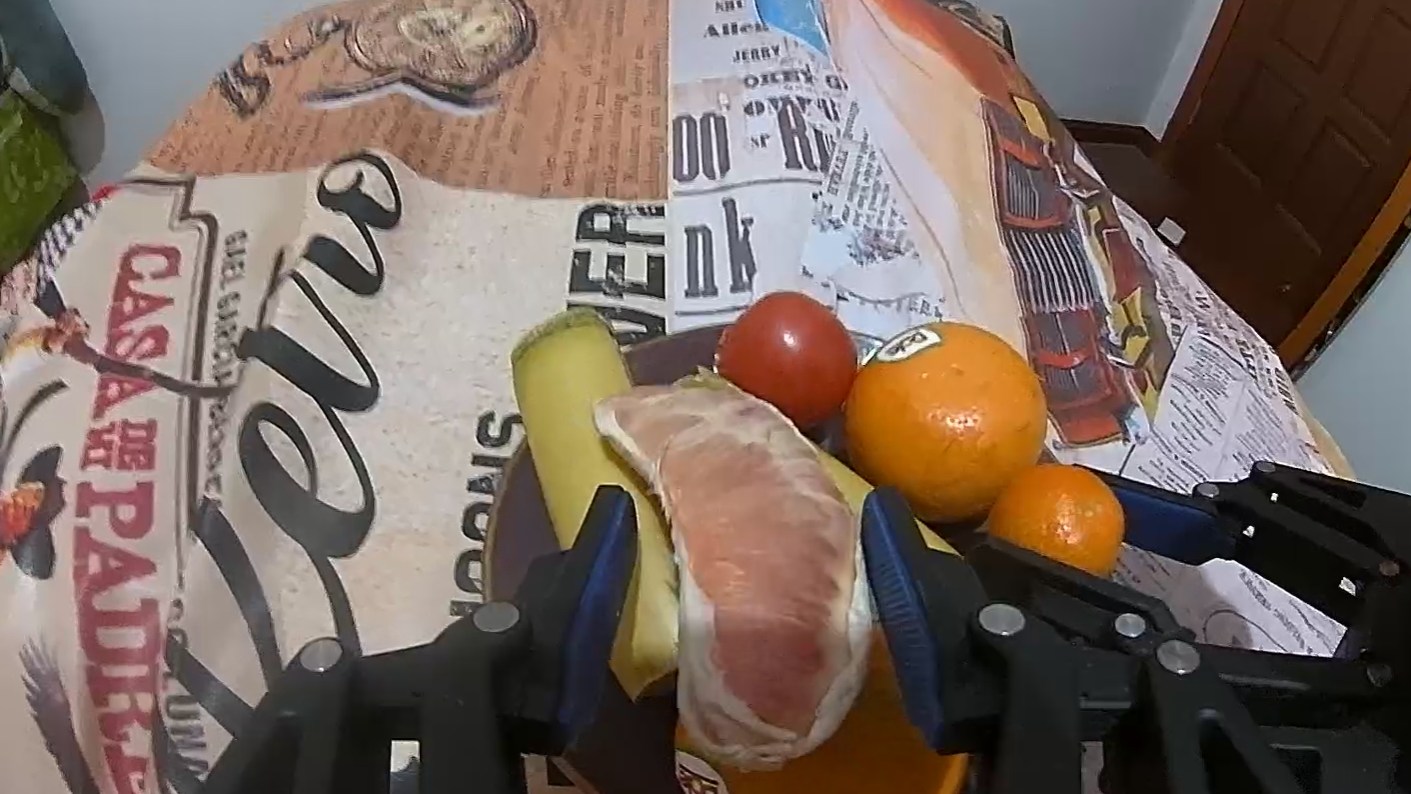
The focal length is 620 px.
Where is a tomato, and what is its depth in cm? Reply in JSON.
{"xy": [787, 352], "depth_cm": 19.2}
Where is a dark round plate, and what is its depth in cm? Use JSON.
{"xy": [621, 763], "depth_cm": 11.7}
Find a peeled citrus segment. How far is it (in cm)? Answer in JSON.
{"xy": [776, 614], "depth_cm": 9.5}
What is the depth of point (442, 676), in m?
0.06
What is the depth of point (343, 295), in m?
0.20
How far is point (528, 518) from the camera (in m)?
0.16
